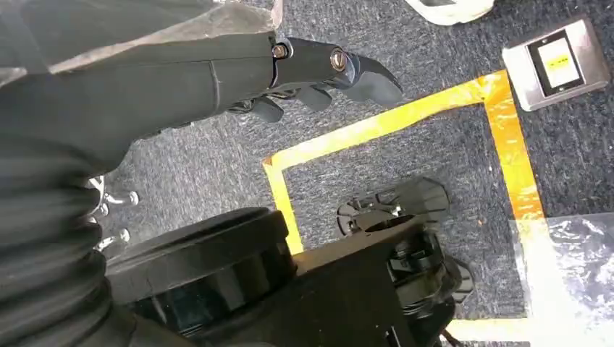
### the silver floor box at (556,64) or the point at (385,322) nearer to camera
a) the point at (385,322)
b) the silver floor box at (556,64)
a

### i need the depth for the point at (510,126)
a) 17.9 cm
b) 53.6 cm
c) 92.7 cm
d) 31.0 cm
b

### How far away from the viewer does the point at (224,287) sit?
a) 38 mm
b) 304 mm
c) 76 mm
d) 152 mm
d

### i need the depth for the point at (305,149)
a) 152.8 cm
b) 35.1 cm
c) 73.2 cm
c

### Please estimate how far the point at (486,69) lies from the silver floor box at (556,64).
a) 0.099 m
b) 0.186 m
a

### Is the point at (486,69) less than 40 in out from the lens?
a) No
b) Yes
b

